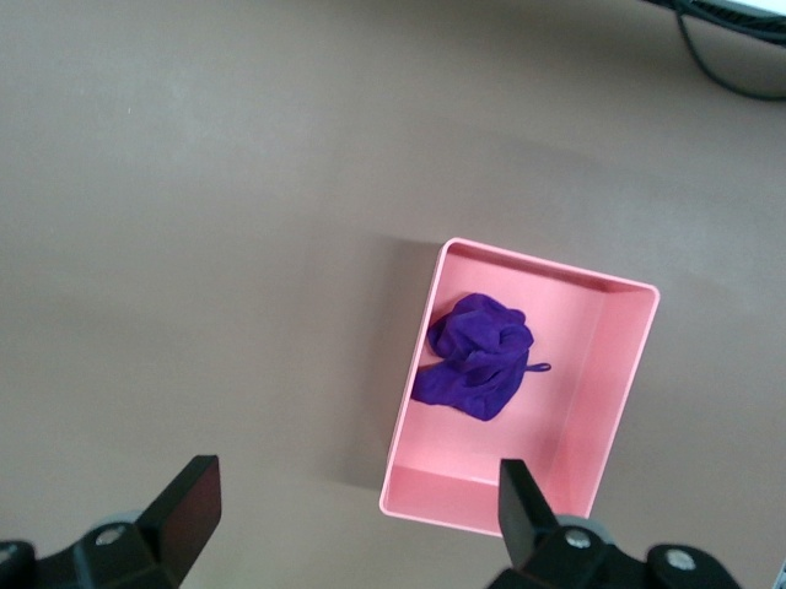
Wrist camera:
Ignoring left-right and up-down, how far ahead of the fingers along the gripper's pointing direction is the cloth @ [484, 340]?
385 mm
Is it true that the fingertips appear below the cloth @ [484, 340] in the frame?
yes
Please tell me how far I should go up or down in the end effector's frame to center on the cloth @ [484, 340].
down 36 mm
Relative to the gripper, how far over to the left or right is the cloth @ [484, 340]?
right 117 mm
